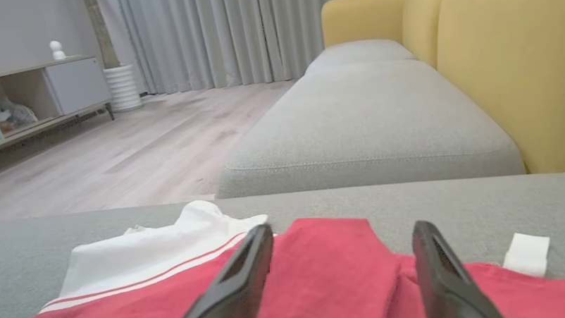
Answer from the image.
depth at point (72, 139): 260.9 centimetres
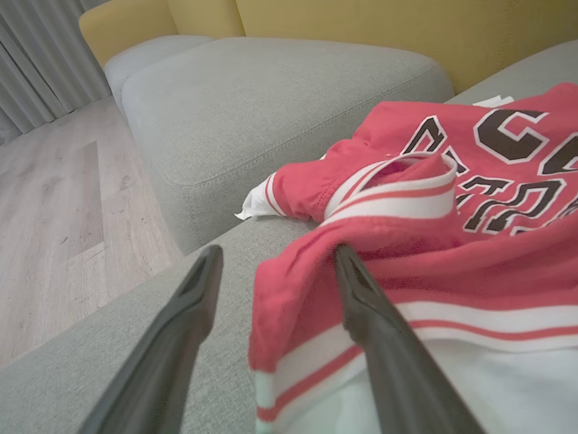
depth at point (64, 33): 242.8 centimetres
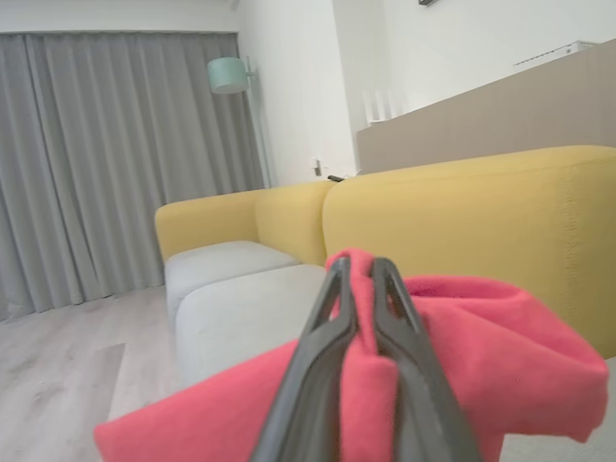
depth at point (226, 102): 349.2 centimetres
